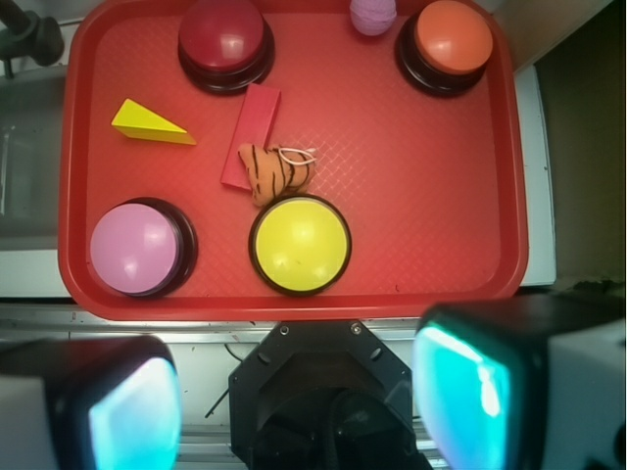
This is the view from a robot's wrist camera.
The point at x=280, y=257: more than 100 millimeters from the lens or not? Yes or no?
Yes.
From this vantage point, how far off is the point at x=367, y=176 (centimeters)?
About 28.6 centimeters from the camera.
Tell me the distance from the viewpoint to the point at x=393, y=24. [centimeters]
29.3 centimeters or so.
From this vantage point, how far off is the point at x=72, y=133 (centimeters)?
Estimated at 26.9 centimeters.
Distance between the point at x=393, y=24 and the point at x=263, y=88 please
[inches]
Just about 5.6 inches.
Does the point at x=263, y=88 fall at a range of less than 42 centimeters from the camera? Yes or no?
Yes.
